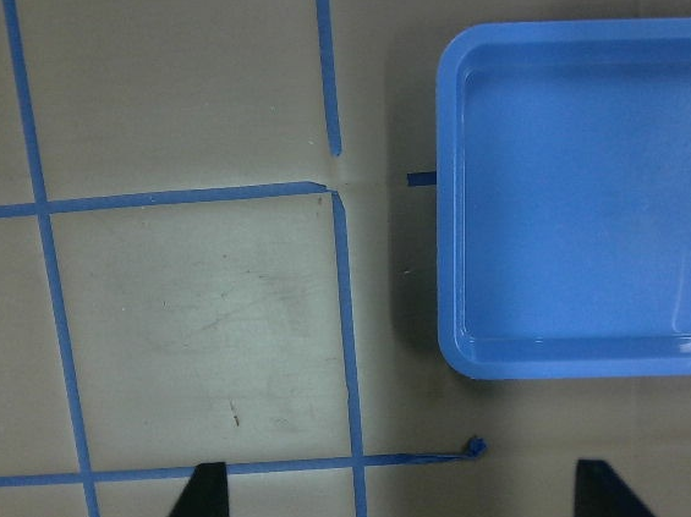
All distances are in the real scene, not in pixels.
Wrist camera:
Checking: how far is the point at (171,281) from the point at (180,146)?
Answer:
11.0 centimeters.
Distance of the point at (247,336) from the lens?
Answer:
47.7 centimeters.
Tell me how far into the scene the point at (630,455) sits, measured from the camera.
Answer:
48.1 centimeters.
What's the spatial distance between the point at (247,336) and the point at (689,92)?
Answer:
39.9 centimeters.
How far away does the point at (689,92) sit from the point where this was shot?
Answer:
42.9 centimeters.
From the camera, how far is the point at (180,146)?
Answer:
45.4 centimeters.
